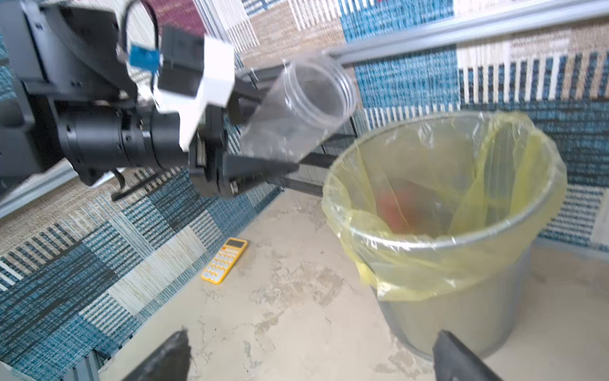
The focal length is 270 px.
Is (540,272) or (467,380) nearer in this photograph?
(467,380)

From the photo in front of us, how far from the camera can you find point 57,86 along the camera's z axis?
0.217 metres

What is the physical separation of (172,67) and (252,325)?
55.0 centimetres

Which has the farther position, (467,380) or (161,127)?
(161,127)

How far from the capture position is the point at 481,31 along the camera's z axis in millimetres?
391

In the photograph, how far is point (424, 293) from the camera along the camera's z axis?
27.6 cm

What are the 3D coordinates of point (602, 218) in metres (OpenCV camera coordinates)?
(0.501, 0.044, 0.437)

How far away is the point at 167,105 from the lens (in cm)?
21.0

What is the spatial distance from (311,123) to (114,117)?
6.76 inches

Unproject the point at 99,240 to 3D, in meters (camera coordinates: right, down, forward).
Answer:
(-0.524, 0.121, 0.704)

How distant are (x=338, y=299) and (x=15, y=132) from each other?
20.71 inches

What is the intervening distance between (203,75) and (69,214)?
0.690 meters

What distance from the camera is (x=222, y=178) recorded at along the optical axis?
0.253 metres

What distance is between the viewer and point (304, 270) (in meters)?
0.667

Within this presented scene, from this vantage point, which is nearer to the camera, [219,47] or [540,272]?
[219,47]

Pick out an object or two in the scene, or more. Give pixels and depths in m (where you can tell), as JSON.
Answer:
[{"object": "clear open jar", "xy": [306, 102]}, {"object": "yellow bag", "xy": [507, 156], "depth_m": 0.353}, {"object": "bin", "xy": [453, 240], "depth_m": 0.239}, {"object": "worktop", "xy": [286, 290], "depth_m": 0.640}]

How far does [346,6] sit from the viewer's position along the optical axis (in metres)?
0.527

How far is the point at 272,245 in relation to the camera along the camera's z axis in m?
0.783
